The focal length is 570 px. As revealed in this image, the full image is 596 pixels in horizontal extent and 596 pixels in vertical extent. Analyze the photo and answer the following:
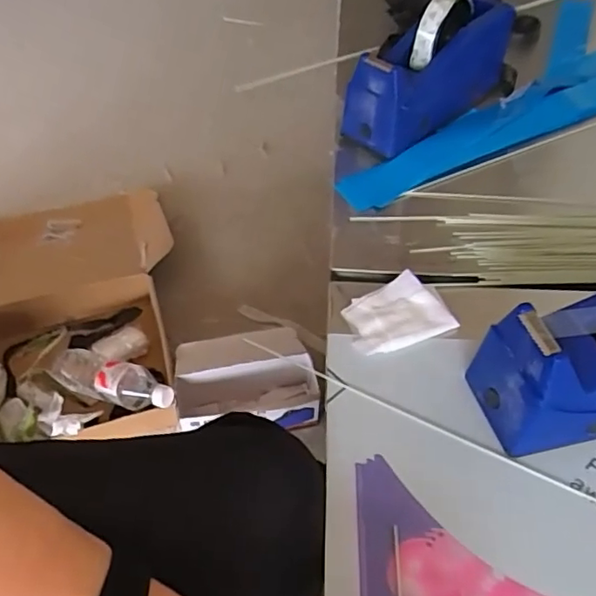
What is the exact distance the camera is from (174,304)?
3.443ft

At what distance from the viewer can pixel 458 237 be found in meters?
0.52

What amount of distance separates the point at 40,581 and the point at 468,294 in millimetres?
381

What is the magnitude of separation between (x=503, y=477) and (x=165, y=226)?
0.86m

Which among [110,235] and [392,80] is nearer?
[392,80]

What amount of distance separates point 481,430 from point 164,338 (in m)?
0.65

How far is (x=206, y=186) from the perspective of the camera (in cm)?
128.6

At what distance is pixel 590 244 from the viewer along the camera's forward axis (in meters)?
0.52

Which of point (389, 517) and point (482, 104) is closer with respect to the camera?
point (389, 517)

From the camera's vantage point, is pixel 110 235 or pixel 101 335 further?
pixel 110 235

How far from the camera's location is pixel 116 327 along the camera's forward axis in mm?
978

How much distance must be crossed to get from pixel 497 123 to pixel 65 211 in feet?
3.05

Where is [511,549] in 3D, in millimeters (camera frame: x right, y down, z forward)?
(130, 154, 356)

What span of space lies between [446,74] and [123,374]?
627mm

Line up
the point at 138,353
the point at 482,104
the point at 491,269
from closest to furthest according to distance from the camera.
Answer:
the point at 491,269, the point at 482,104, the point at 138,353

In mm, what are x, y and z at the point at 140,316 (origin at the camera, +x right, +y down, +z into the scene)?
(-276, 32, 978)

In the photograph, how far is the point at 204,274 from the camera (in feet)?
3.59

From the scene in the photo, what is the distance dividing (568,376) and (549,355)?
0.76 inches

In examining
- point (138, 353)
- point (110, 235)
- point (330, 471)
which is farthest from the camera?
point (110, 235)

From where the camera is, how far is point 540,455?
15.38 inches

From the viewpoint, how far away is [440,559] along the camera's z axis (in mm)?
352

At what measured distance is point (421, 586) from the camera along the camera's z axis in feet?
1.13

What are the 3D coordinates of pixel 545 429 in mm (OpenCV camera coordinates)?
(156, 83, 369)
